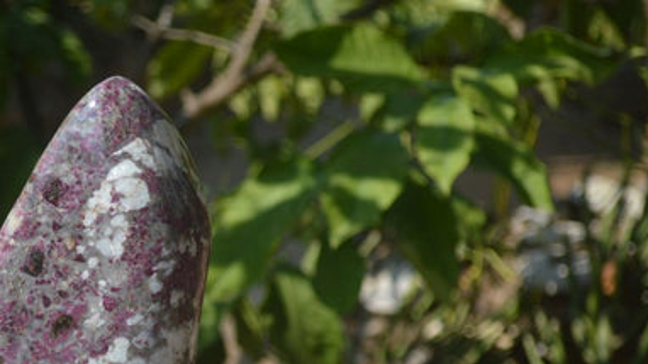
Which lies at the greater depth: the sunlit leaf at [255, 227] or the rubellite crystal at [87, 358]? sunlit leaf
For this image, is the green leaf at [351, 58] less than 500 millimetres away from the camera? Nope
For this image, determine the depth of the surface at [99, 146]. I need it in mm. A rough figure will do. 715
